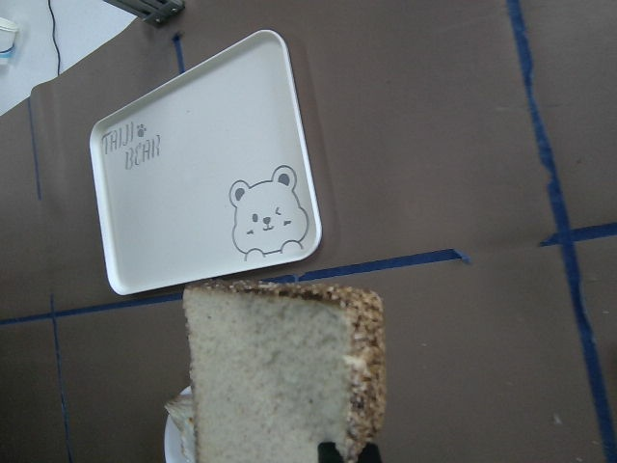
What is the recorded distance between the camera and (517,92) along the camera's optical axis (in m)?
0.380

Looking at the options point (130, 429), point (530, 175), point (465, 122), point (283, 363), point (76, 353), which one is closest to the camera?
point (283, 363)

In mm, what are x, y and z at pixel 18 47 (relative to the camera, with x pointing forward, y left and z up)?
(944, 620, 389)

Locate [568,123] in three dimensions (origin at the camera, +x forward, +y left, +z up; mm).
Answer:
(360, -209, 86)

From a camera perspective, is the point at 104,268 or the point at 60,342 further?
the point at 60,342

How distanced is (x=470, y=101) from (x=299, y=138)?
185 mm

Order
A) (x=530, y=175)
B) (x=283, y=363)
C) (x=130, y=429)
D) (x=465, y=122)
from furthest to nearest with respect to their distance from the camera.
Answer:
(x=130, y=429), (x=465, y=122), (x=530, y=175), (x=283, y=363)

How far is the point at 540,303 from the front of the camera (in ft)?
1.220

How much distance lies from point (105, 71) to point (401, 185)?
524 millimetres

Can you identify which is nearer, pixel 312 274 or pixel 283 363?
pixel 283 363

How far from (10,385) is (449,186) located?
36.31 inches

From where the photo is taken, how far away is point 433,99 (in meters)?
0.419

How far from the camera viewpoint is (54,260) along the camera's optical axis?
2.564ft

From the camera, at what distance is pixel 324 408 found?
5.17 inches

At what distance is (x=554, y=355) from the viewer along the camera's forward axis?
367 mm

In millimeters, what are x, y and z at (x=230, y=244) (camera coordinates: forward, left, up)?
(555, 98, -18)

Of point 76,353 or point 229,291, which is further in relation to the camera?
point 76,353

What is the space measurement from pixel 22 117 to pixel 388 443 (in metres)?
0.849

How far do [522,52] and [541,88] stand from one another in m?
0.036

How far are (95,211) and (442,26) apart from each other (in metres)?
0.575

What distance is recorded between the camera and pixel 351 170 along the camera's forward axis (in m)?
0.466

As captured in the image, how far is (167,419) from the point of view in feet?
2.047

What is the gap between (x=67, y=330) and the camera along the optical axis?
76.2cm
